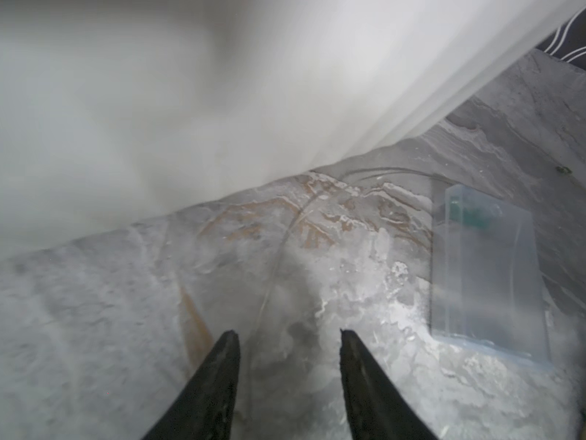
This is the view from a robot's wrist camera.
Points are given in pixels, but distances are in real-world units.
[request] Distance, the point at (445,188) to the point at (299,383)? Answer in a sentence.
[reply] The Euclidean distance from the point at (445,188) to the point at (299,383) measures 135 mm.
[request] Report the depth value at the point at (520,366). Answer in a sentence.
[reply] Relative to the camera, the point at (520,366) sits at a depth of 132 mm.
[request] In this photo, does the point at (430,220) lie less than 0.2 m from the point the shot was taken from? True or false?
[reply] true
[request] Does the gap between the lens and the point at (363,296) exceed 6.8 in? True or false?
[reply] false
